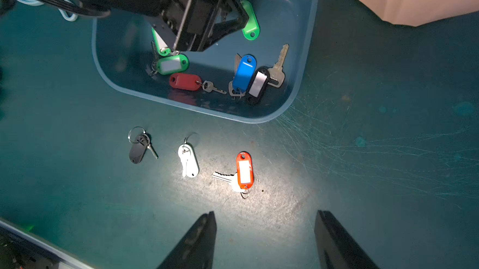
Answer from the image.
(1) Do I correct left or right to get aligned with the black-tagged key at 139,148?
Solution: Left
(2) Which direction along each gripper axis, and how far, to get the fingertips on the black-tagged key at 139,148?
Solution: 19.8 cm to the left, 7.1 cm down, 18.0 cm forward
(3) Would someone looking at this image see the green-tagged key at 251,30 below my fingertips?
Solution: No
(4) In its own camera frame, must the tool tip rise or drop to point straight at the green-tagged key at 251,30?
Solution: Up
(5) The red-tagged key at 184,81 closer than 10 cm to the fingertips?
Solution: No
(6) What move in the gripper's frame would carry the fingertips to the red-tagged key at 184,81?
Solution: 11.5 cm to the left, 2.4 cm up, 19.8 cm forward
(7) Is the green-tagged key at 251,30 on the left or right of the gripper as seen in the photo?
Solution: Left
